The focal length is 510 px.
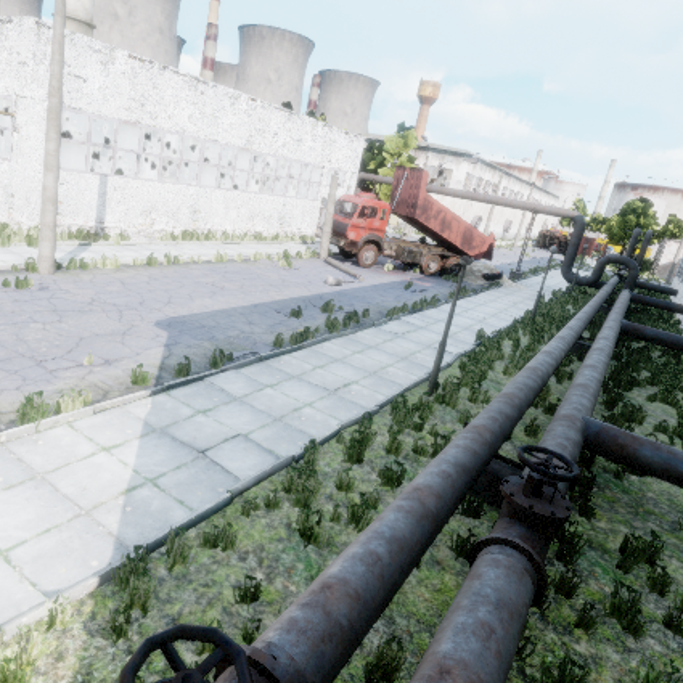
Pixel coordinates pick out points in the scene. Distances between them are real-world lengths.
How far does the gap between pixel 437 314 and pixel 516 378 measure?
415 inches

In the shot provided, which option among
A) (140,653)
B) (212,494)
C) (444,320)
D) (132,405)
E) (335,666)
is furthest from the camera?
(444,320)

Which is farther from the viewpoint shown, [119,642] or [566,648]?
[566,648]

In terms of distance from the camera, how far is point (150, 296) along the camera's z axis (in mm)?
15294

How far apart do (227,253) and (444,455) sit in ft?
66.0

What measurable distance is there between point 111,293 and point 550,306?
2247cm

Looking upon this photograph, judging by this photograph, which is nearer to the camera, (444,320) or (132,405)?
(132,405)

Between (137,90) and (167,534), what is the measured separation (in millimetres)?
21945

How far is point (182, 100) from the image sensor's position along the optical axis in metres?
23.9

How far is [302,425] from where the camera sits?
379 inches

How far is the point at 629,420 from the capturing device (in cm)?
1357

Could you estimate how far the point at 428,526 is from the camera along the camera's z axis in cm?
556

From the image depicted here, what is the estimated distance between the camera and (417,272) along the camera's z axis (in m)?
30.7

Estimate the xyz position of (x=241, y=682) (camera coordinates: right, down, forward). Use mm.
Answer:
(-510, 1705, 2648)

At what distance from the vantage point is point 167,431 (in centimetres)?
834

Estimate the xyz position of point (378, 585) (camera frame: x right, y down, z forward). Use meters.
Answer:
(0.30, 2.08, 4.56)

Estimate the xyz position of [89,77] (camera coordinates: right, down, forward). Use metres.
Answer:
(-10.27, -10.73, 19.65)

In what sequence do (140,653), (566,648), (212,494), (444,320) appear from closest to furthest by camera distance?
(140,653)
(566,648)
(212,494)
(444,320)

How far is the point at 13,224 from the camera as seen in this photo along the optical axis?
19.8m

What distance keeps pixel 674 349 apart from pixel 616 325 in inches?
109

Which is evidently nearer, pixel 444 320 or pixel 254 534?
pixel 254 534

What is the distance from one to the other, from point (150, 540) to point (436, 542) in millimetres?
3779

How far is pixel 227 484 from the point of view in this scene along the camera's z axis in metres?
7.41
